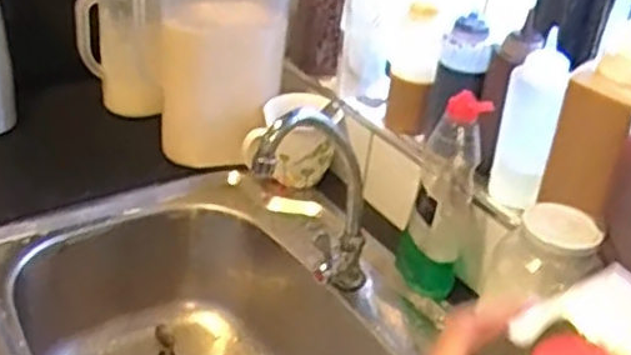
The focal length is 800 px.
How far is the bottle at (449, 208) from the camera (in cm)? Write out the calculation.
Endpoints: (467, 89), (419, 294)
Real size ≈ 22.2 cm
Size in the image = √((467 - 419)² + (294 - 89)²) = 211 px
Distance from the camera = focal length · real size / size in the image = 800 · 22.2 / 211 = 84.2 cm
